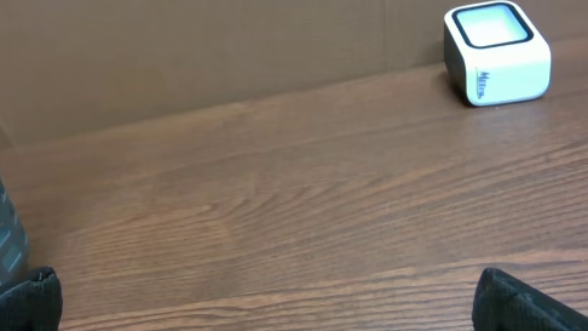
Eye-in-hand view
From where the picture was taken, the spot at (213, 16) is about 22.3 in away.
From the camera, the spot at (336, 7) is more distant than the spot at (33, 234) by 6.2 in.
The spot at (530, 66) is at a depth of 17.9 in.
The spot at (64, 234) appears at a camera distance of 15.9 in.
